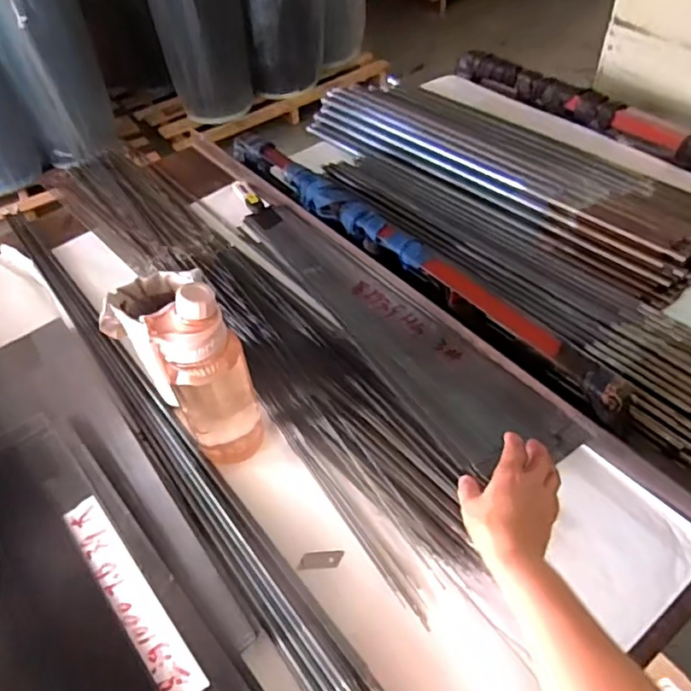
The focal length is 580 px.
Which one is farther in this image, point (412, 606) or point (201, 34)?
point (201, 34)

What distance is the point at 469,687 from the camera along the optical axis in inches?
20.97

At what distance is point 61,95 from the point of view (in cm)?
235.7

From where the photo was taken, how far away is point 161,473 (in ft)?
2.23

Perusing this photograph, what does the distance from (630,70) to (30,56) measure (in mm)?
2062

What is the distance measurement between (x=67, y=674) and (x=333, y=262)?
0.64 metres

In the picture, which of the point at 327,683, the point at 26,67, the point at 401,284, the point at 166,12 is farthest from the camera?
the point at 166,12

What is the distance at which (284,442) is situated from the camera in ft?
2.33

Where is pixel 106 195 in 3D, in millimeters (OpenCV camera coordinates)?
(-457, -287, 1101)

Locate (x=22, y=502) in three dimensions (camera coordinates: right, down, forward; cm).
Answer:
(-37.2, 18.1, 64.5)

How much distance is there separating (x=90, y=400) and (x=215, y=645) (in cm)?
38.7

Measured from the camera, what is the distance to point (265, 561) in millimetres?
606

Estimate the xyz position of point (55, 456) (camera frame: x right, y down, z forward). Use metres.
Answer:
(-0.359, 0.137, 0.696)

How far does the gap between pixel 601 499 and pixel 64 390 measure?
0.70 meters

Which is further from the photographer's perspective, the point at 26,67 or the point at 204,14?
the point at 204,14

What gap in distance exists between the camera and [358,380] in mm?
754

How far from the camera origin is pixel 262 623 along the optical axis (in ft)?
1.83

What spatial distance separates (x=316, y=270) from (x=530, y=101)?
752mm

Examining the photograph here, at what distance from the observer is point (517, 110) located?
1.34 m

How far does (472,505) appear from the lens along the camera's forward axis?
1.724 ft

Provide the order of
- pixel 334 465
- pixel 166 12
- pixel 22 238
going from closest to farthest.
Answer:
pixel 334 465 → pixel 22 238 → pixel 166 12

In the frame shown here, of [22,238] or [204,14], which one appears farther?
[204,14]

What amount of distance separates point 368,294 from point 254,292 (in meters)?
0.17
